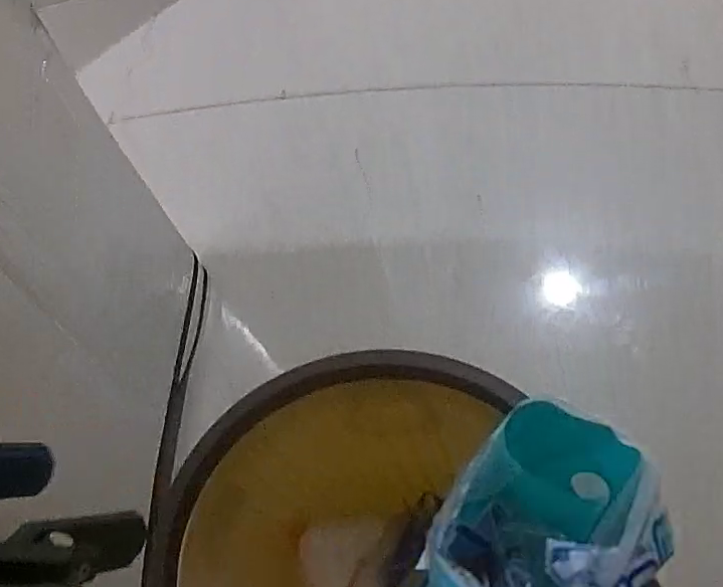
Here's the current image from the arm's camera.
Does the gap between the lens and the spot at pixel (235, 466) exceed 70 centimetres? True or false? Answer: false
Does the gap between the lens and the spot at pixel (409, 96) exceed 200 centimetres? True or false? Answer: false
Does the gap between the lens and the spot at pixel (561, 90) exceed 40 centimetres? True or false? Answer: true
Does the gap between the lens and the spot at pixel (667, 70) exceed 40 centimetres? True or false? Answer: true
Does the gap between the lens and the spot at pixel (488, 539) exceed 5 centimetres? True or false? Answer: true
